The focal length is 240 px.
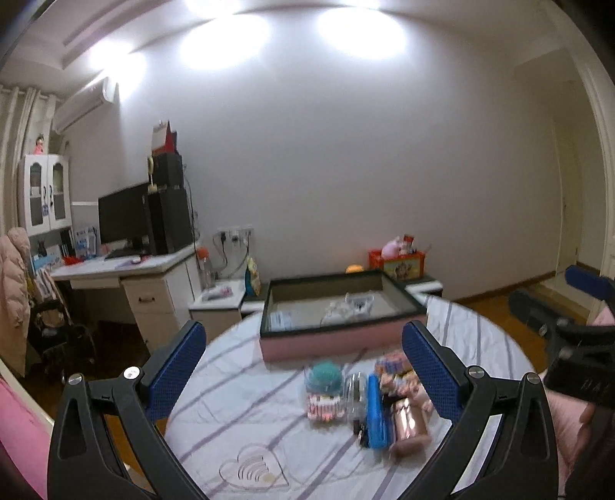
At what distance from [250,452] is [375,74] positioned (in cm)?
189.7

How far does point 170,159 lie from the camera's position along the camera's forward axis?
1130mm

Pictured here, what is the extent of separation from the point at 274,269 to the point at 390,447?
1.410m

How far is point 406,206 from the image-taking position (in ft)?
4.837

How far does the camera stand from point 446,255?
1.563m

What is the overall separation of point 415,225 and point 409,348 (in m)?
1.608

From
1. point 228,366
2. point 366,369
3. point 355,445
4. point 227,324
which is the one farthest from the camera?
point 227,324

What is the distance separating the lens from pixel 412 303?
400mm

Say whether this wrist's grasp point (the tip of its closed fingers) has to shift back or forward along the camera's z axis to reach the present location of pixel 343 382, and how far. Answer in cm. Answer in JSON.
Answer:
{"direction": "forward", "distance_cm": 12.6}

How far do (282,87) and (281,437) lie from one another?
1667 mm

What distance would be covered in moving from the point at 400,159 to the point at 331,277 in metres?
1.230

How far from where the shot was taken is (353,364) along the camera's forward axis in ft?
1.067

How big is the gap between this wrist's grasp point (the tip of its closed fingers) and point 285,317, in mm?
305

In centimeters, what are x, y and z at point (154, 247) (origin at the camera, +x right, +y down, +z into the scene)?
(-81.6, -3.0, 113.7)

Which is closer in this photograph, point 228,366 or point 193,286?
point 228,366

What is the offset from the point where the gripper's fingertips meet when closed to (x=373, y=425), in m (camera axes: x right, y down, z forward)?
(0.072, 0.137, 0.052)

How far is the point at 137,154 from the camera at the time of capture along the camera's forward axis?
4.336 feet

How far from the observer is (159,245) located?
1.138 meters

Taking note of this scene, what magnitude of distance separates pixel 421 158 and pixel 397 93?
1.661ft

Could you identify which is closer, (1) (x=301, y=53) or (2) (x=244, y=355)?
(2) (x=244, y=355)

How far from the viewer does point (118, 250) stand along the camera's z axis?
52.97 inches

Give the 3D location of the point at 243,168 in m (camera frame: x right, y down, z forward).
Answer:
(-0.363, -0.531, 1.387)

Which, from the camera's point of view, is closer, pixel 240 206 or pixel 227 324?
pixel 227 324

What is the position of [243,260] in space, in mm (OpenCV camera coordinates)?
(-372, 49, 1497)

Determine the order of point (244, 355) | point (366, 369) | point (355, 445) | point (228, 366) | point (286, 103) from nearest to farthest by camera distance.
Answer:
1. point (355, 445)
2. point (366, 369)
3. point (228, 366)
4. point (244, 355)
5. point (286, 103)

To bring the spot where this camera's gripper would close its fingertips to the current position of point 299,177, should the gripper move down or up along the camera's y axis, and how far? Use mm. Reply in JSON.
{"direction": "up", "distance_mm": 501}

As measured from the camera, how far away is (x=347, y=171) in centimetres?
141.3
